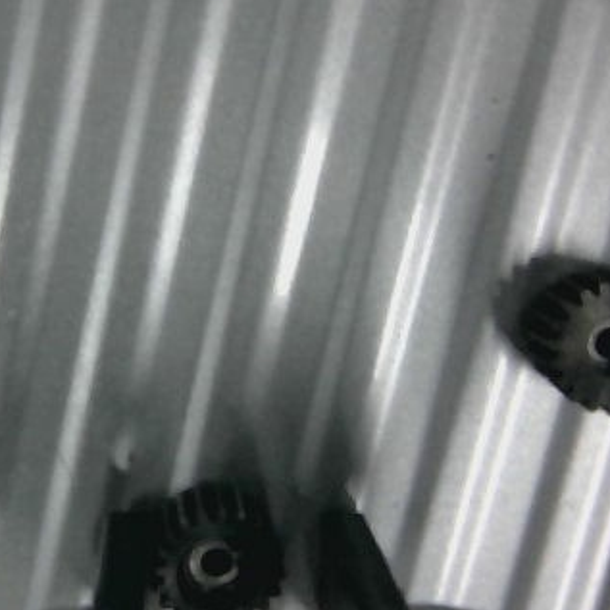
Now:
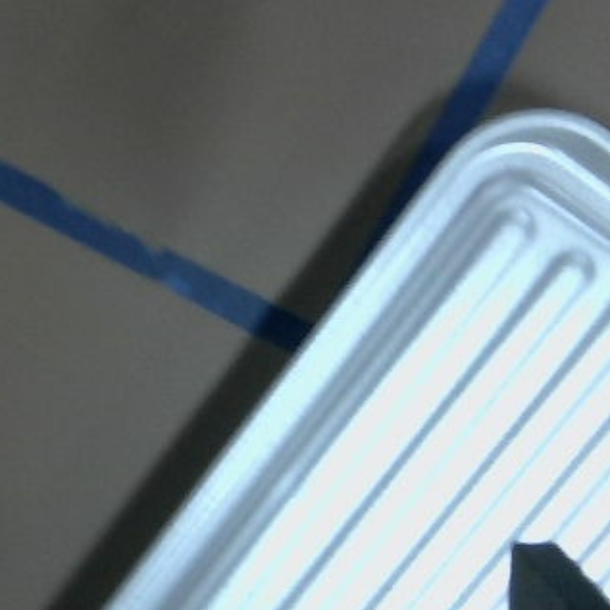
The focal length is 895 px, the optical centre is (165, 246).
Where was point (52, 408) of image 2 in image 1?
out of view
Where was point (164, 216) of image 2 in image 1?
out of view
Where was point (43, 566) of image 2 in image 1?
out of view
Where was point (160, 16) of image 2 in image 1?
out of view
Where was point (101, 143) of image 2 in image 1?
out of view
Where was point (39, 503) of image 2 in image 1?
out of view
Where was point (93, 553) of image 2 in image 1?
out of view
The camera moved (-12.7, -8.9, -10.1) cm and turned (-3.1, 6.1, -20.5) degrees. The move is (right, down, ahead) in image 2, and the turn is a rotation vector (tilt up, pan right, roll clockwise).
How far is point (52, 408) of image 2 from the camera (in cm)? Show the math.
Match in image 1: out of view, so can't triangulate
Estimated depth ≈ 24.4 cm
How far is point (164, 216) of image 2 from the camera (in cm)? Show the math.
Match in image 1: out of view, so can't triangulate
Estimated depth ≈ 23.6 cm
